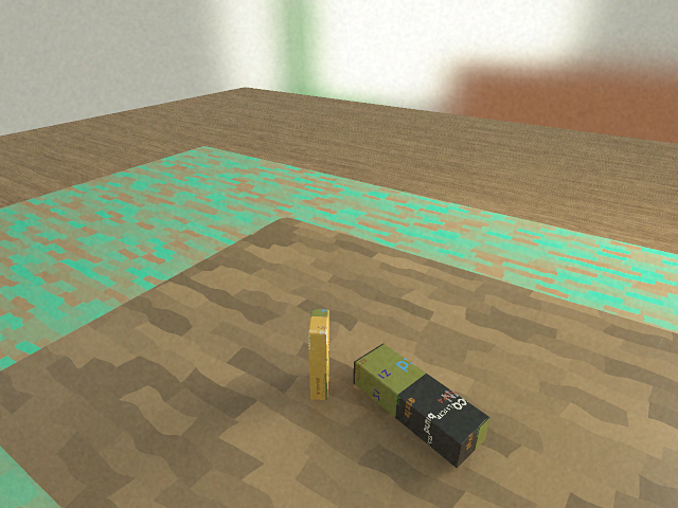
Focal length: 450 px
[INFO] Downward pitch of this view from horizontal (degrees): 30
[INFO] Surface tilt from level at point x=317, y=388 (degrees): 90
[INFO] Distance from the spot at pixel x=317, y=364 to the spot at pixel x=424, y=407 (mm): 85
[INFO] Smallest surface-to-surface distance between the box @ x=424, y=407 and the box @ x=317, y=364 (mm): 21
